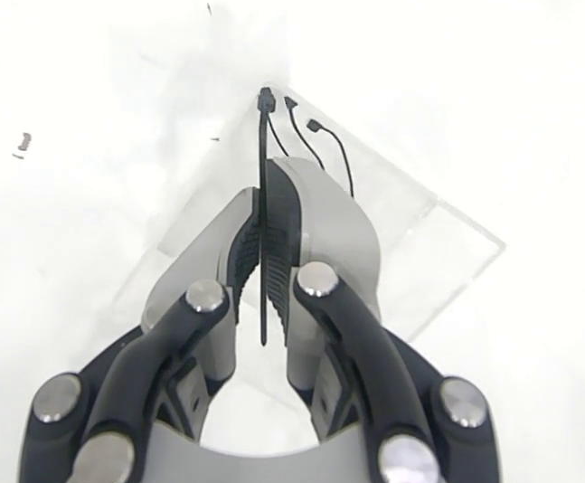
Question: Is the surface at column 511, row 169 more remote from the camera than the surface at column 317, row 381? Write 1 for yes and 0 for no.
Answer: 1

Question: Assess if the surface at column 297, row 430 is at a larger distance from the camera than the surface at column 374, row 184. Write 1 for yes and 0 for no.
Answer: 1

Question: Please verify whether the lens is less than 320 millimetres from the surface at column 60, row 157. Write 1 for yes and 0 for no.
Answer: 1

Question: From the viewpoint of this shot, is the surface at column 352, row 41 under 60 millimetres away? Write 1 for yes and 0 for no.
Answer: 0

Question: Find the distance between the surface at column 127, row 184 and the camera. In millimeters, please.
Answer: I'd say 159 millimetres.

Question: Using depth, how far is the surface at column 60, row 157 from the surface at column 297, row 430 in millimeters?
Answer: My estimate is 178 millimetres.

